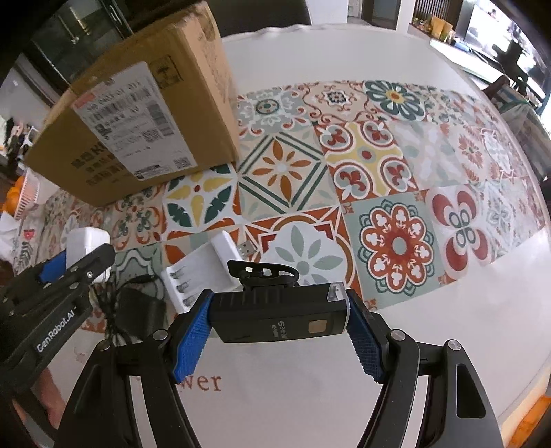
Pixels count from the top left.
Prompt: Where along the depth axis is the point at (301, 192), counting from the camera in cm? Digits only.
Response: 19.5

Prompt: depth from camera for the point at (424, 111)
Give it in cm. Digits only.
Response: 21.0

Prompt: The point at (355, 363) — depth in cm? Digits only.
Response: 15.1

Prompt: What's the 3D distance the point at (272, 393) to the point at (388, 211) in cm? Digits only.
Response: 19.9

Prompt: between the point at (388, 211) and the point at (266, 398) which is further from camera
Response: point at (388, 211)

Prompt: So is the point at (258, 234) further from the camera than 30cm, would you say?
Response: No.

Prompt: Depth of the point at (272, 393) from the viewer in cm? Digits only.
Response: 15.2

